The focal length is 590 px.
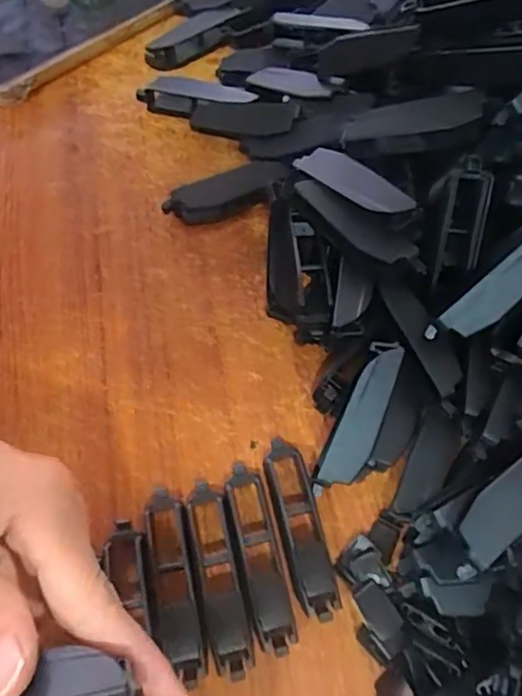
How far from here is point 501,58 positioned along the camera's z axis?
26.4 cm

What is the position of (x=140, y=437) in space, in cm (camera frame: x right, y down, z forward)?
(-5.7, 4.2, 28.2)

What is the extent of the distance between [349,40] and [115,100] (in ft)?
0.493

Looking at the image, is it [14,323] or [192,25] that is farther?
[192,25]

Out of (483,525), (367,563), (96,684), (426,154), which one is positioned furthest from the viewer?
(426,154)

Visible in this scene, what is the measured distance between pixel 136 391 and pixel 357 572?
5.17 inches

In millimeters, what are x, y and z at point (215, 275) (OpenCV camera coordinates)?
(-25, -40, 320)

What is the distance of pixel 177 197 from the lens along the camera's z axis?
319 mm

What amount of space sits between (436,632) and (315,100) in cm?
27.4

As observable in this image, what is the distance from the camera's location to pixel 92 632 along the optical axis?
0.174 m

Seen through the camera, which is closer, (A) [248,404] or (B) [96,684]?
(B) [96,684]

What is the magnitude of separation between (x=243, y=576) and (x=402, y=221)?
16.7 centimetres

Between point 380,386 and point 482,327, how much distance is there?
51 millimetres

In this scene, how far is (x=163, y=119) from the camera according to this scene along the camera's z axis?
36.3 centimetres

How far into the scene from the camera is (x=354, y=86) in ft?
1.060

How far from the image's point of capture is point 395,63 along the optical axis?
0.981 feet

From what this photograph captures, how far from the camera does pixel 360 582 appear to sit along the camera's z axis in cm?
25.5

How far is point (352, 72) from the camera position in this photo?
323mm

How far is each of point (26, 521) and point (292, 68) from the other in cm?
29.2

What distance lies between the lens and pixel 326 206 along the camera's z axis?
280 millimetres

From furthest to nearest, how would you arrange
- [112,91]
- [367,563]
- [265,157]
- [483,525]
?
[112,91]
[265,157]
[367,563]
[483,525]

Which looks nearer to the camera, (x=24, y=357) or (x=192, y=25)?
(x=24, y=357)

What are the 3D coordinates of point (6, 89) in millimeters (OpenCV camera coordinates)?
(-156, -159, 355)
